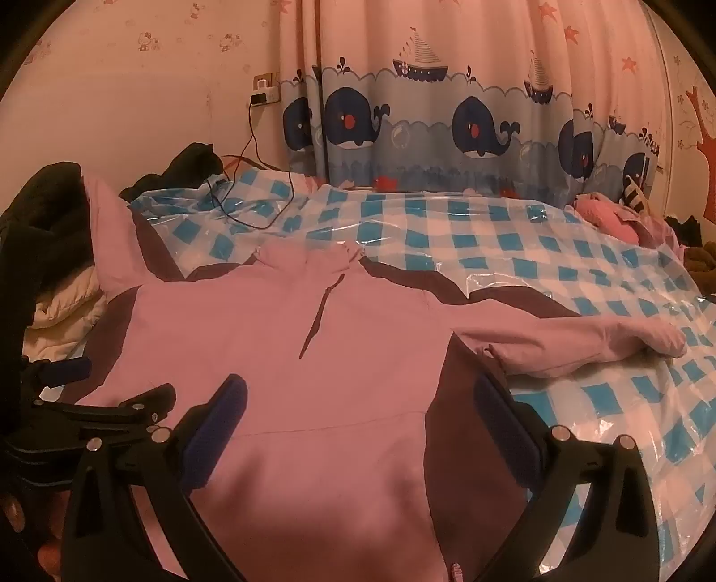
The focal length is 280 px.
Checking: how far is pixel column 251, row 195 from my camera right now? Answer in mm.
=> That's 677 mm.
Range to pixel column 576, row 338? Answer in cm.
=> It's roughly 25.4 cm from the lens.
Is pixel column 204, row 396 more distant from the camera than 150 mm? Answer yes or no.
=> yes
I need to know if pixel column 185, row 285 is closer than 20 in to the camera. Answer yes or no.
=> yes
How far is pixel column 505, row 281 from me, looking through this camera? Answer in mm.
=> Estimated at 459 mm.
